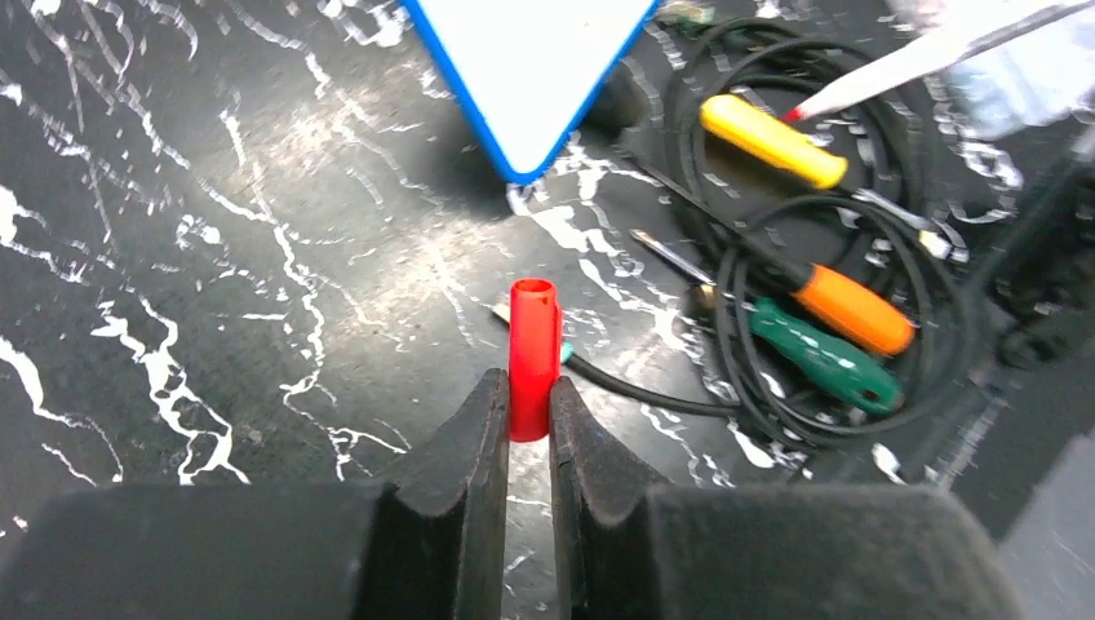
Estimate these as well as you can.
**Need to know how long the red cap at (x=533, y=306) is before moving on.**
4.1 cm

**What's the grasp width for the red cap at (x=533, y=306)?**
1.2 cm

